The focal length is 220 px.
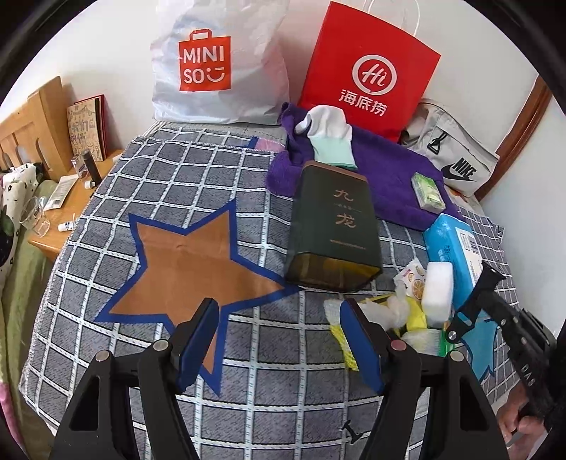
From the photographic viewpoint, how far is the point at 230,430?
0.13 meters

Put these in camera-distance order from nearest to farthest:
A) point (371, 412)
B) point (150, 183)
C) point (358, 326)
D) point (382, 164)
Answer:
1. point (358, 326)
2. point (371, 412)
3. point (150, 183)
4. point (382, 164)

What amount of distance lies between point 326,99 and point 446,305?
15.21 inches

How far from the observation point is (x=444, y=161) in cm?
37.5

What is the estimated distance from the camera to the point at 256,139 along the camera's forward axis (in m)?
0.33

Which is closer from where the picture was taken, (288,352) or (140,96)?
(288,352)

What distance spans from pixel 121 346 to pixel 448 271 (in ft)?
1.06

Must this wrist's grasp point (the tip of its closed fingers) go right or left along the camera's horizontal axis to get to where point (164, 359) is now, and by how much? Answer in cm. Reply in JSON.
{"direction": "left", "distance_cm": 4.2}

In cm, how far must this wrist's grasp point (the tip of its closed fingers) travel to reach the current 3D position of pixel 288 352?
7.3

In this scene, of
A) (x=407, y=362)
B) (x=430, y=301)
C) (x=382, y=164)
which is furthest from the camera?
(x=382, y=164)

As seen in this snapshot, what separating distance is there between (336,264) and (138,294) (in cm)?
18.0

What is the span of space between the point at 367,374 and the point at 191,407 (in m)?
0.15

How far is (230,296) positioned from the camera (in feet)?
0.62

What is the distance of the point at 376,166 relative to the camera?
35.8cm

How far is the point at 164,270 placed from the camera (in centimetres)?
18.8

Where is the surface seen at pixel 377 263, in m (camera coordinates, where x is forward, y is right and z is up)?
(0.169, 0.082, -0.015)

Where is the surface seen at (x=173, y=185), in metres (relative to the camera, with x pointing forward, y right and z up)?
(0.245, -0.135, 0.077)

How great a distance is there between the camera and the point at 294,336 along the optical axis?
184mm

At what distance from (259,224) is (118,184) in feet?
0.66

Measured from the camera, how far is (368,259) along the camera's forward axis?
0.555 ft

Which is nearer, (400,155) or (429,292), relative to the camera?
(429,292)

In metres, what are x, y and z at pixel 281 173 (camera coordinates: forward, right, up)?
(0.245, 0.002, 0.085)

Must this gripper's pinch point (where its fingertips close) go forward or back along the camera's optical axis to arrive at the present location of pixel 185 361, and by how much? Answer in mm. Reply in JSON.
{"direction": "back", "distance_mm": 64}

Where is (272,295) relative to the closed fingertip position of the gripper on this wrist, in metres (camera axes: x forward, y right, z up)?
(0.071, -0.006, -0.011)

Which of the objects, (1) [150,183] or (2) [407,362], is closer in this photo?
(2) [407,362]

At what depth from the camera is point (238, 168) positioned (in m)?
0.28

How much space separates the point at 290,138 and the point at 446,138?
380 millimetres
